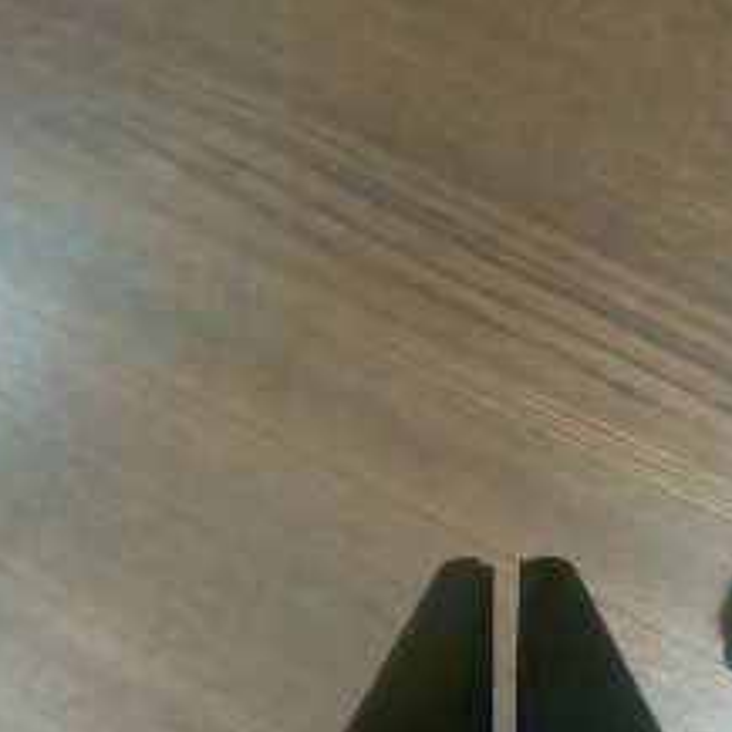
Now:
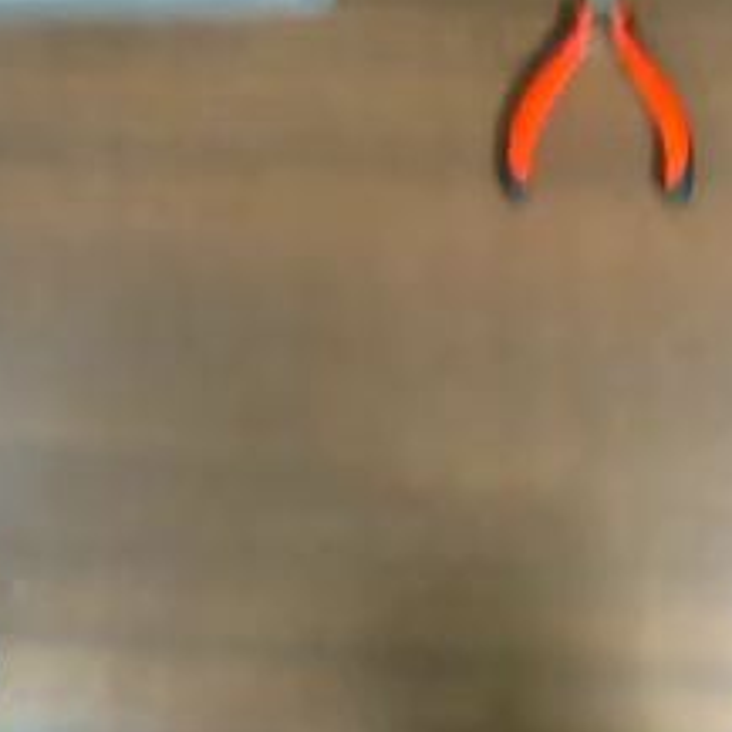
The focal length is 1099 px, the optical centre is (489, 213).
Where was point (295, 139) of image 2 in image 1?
[493, 465]
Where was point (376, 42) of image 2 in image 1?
[636, 394]
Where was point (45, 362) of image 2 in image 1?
[119, 578]
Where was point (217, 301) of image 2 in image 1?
[337, 604]
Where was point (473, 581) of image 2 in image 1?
out of view
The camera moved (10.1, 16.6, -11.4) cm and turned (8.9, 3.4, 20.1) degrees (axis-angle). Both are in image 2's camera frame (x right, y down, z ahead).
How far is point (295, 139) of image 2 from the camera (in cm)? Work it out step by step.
In image 1: (493, 465)
Lens distortion: small
Corrected for the turn = (493, 465) rotated by (-8.9, -3.4, -20.1) degrees = (549, 643)
Disparity in y = 643 − 139 = 504 px
Pixels from centre = 643 − 213 = 430 px
Depth = (focal length × move down − pixels from centre × move ahead) / disparity = (1099 × 16.6 − 430 × (-11.4)) / 504 = (18243.4 − (-4902)) / 504 = 23145.4 / 504 = 45.9 cm
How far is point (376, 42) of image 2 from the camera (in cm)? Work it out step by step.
In image 1: (636, 394)
Lens distortion: small
Corrected for the turn = (636, 394) rotated by (-8.9, -3.4, -20.1) degrees = (660, 517)
Disparity in y = 517 − 42 = 475 px
Pixels from centre = 517 − 213 = 304 px
Depth = (focal length × move down − pixels from centre × move ahead) / disparity = (1099 × 16.6 − 304 × (-11.4)) / 475 = (18243.4 − (-3465.6)) / 475 = 21709 / 475 = 45.7 cm
